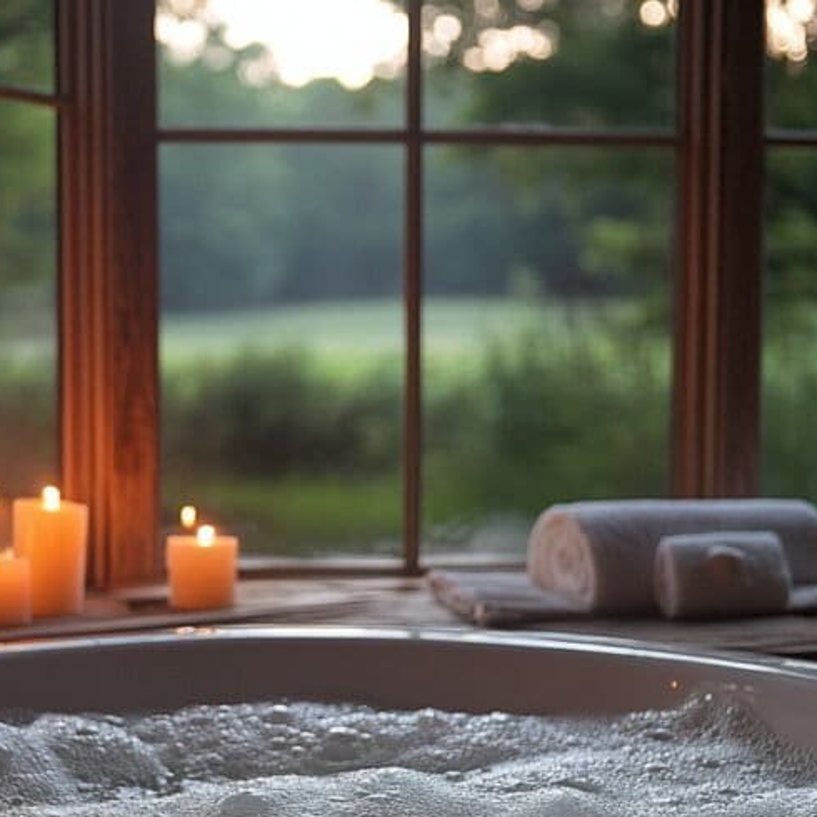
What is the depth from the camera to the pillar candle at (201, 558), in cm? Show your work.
Opposite edges: (190, 506), (190, 611)
Actual size parallel to the image plane: about 16.4 cm
Apparent size = 611 - 506 = 105 px
Focal length: about 1840 px
Distance = focal length * actual size / apparent size = 1840 * 16.4 / 105 = 287.4 cm
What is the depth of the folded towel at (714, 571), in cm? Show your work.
Opposite edges: (654, 579), (790, 572)
Actual size parallel to the image plane: about 19.8 cm
Apparent size = sqrt((790 - 654)^2 + (579 - 572)^2) = 136 px
Distance = focal length * actual size / apparent size = 1840 * 19.8 / 136 = 267.9 cm
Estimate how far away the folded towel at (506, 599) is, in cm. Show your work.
Opposite edges: (426, 576), (585, 616)
Actual size parallel to the image plane: about 24.1 cm
Apparent size = sqrt((585 - 426)^2 + (616 - 576)^2) = 164 px
Distance = focal length * actual size / apparent size = 1840 * 24.1 / 164 = 270.4 cm
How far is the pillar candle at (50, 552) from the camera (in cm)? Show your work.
Opposite edges: (50, 486), (50, 618)
Actual size parallel to the image plane: about 20.3 cm
Apparent size = 618 - 486 = 132 px
Distance = focal length * actual size / apparent size = 1840 * 20.3 / 132 = 283.0 cm
